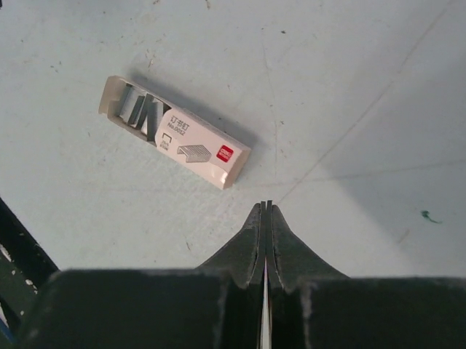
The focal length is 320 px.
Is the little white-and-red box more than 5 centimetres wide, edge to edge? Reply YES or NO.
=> NO
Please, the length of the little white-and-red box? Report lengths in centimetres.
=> 10.6 centimetres
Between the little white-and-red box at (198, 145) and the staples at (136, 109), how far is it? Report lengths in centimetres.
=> 5.6 centimetres
